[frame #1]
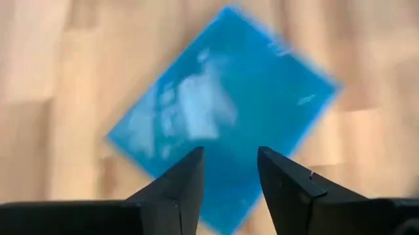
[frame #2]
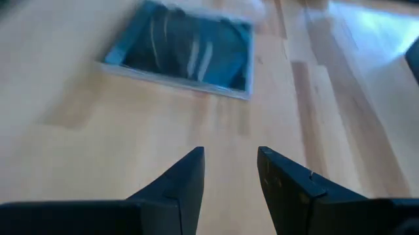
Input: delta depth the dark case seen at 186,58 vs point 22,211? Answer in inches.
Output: 7.2
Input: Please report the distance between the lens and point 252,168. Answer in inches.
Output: 6.4
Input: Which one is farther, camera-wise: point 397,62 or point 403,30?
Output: point 403,30
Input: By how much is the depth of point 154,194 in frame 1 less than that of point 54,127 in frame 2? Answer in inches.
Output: 3.9
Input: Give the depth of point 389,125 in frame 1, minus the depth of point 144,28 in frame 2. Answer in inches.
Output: -1.6
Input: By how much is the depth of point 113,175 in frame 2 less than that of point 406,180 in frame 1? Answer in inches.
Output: 1.7
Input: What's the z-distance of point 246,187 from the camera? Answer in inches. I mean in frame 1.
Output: 7.0
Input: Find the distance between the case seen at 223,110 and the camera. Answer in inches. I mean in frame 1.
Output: 7.2
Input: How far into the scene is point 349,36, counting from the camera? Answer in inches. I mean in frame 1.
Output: 8.2
